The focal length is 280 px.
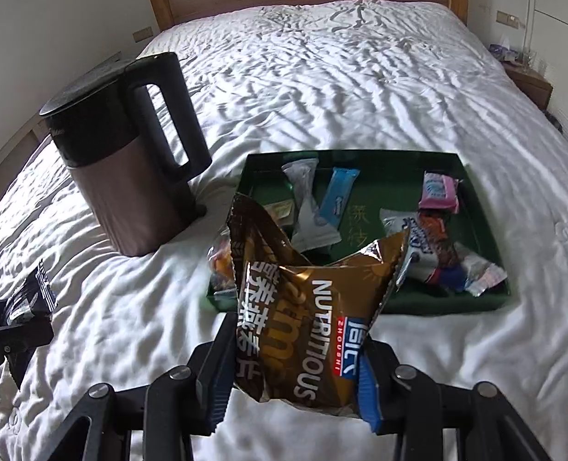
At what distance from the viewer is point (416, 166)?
35.8 centimetres

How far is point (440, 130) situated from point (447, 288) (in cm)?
30.0

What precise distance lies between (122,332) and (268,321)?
0.818 feet

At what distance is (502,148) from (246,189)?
1.406ft

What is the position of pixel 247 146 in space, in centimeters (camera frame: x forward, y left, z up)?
(42.9, 5.7, 13.1)

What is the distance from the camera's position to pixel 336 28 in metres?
0.920

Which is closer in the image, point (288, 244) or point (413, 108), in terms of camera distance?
point (288, 244)

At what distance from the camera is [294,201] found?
13.76 inches

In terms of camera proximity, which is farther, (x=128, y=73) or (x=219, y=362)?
(x=128, y=73)

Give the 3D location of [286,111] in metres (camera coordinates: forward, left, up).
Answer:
(0.490, -0.004, 0.218)

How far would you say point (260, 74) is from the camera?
2.147 feet

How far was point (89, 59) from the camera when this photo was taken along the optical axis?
1.325 metres

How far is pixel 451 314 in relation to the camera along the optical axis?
0.225 meters

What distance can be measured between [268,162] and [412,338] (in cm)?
28.9

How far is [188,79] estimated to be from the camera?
0.751 meters

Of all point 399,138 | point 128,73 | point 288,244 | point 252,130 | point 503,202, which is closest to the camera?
point 288,244

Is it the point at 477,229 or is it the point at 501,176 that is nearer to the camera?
the point at 477,229

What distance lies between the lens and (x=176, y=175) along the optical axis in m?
0.319

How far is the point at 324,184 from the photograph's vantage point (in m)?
0.365

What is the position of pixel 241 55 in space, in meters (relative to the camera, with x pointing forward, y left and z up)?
(0.813, 0.143, 0.588)

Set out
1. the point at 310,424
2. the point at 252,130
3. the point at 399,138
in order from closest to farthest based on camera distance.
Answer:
the point at 310,424, the point at 399,138, the point at 252,130

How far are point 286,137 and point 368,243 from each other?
0.227 meters

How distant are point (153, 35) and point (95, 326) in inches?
78.57
